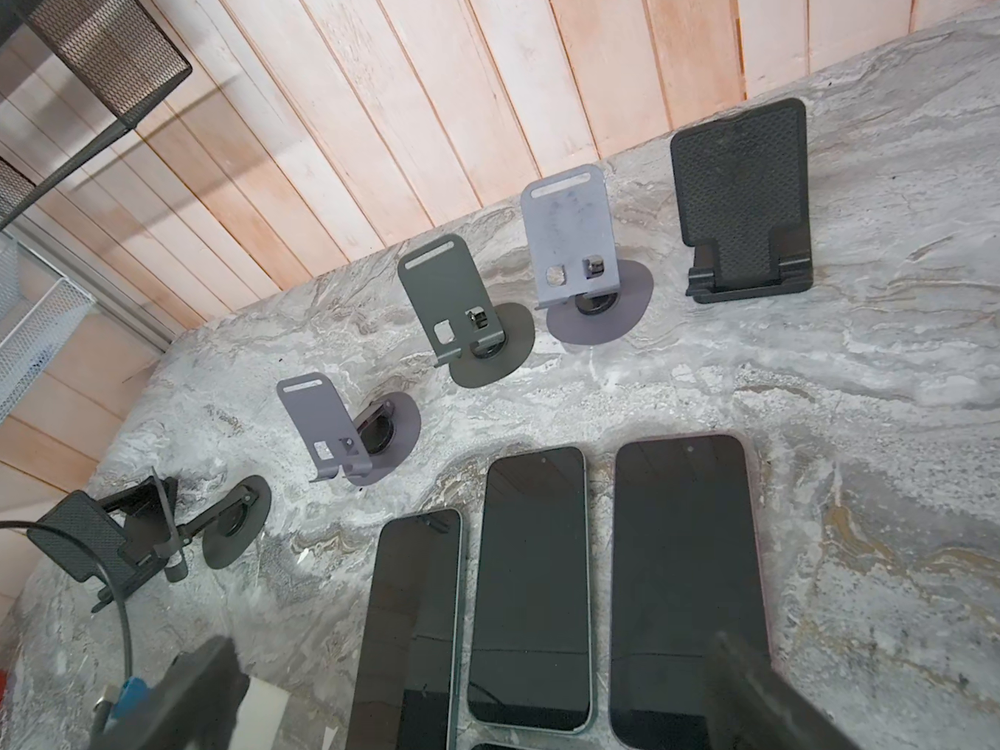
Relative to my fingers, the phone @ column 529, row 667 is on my right.
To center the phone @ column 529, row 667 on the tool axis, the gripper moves 3 centimeters right and 16 centimeters down.
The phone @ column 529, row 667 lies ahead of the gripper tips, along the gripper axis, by 12 centimeters.
